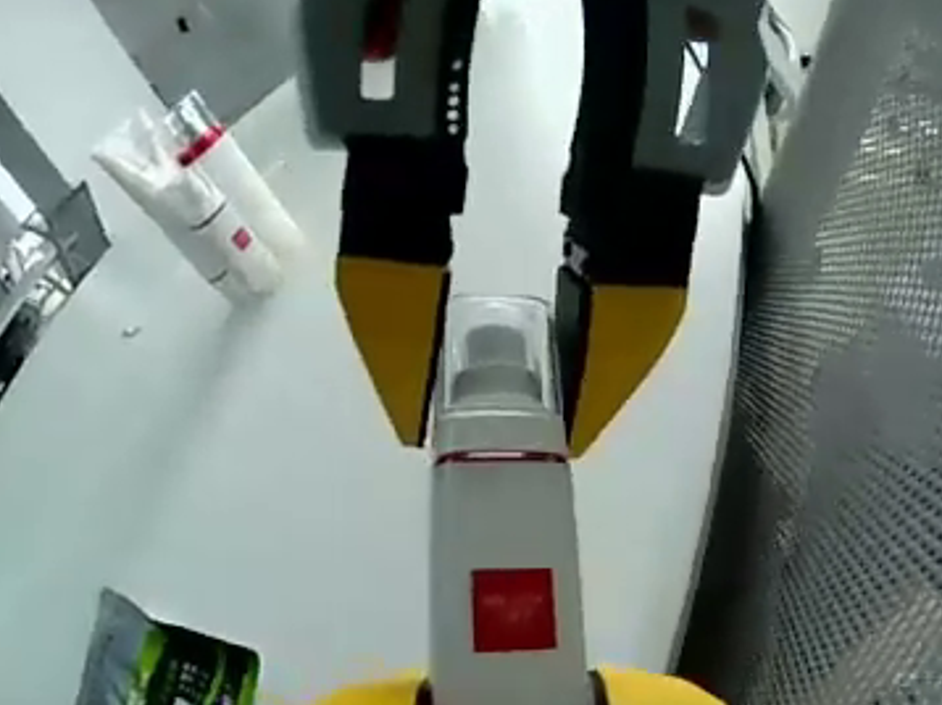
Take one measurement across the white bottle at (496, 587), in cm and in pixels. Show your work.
True span ≈ 2.6 cm
Opposite edges: (432, 587), (577, 587)
Span in the image = 577 − 432 = 145 px
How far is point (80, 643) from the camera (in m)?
0.256
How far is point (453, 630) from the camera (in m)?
0.093
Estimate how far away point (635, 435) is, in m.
0.207
